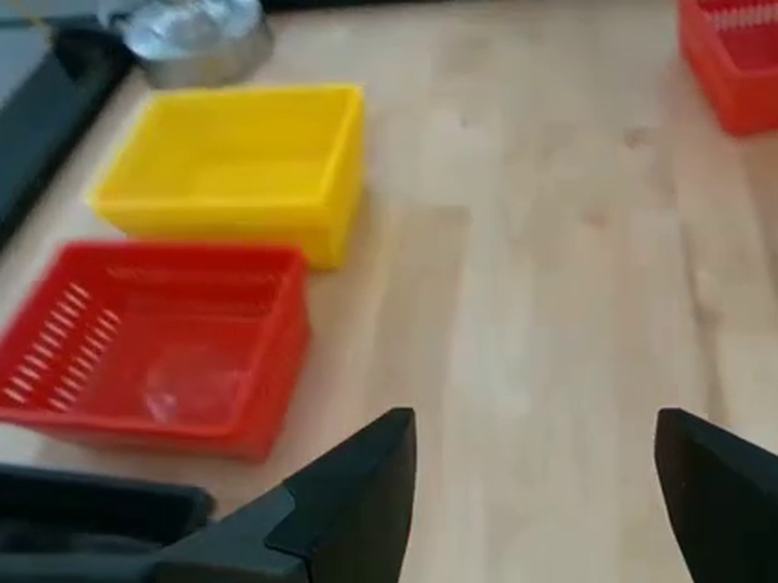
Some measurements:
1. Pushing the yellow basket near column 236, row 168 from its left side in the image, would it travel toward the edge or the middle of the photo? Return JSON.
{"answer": "the middle"}
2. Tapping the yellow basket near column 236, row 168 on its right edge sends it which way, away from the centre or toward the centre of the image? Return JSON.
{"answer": "away from the centre"}
